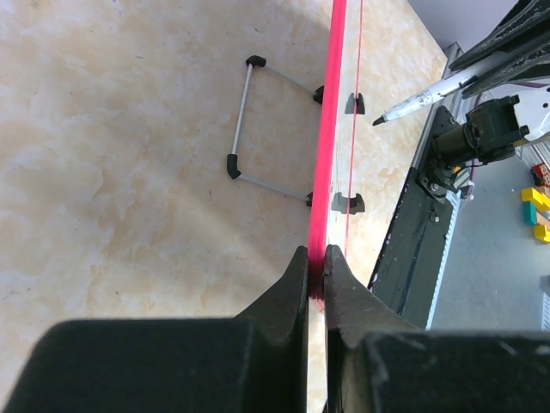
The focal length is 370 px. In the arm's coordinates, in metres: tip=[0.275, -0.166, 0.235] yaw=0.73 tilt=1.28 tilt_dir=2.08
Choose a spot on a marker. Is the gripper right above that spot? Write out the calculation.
Marker: at (463, 77)
Going straight down, the gripper lands at: (165, 296)
Offset right in the image ~ 0.077 m
Offset up in the image ~ 0.104 m
Image right, in the arm's axes = (cos(yaw), sin(yaw)) = (cos(0.73), sin(0.73)) = (0.745, 0.667)
Image up, in the arm's axes = (-sin(yaw), cos(yaw)) = (-0.667, 0.745)
Move = offset right * image right + offset up * image up = 0.077 * (0.745, 0.667) + 0.104 * (-0.667, 0.745) = (-0.012, 0.129) m
Goal = tip + move = (0.275, -0.166) + (-0.012, 0.129) = (0.263, -0.037) m
Distance to move = sqrt((-0.012)**2 + 0.129**2) = 0.130 m
Lined up (within 0.02 m)? 0.130 >= 0.02, so no
